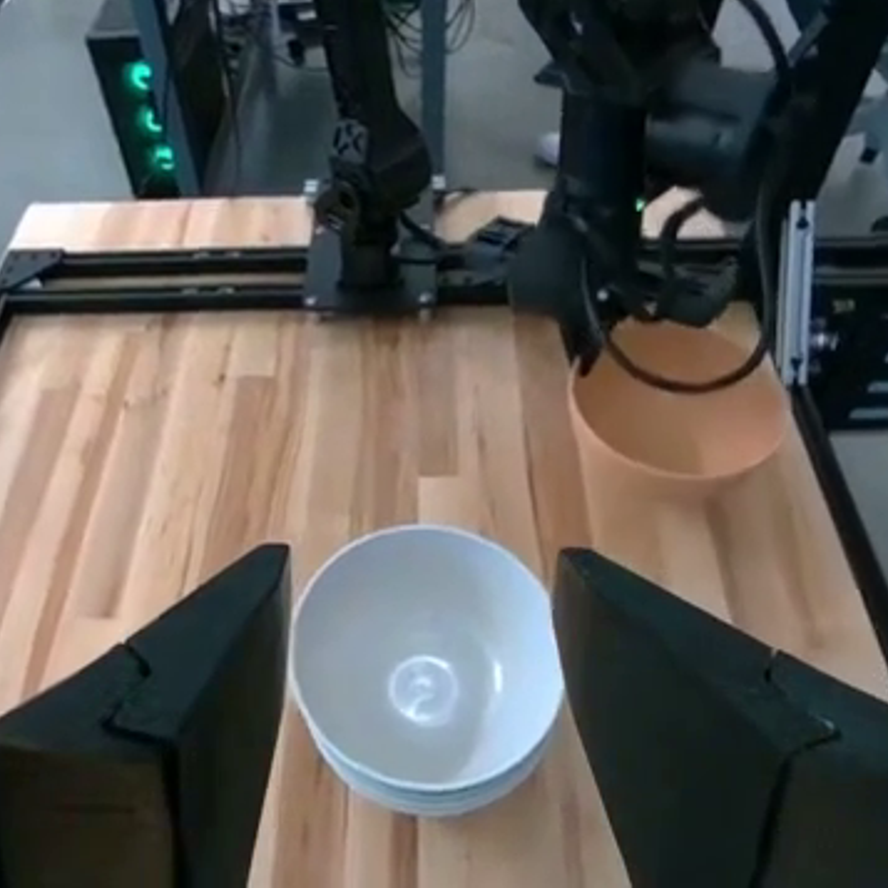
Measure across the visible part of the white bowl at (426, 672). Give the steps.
True size: about 14.9 cm
Edge pixels: (425, 526), (425, 807)
Size in pixels = 807 - 526 = 281 px
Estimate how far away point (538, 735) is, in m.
0.411
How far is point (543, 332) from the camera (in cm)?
76.2
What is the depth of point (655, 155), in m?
0.503
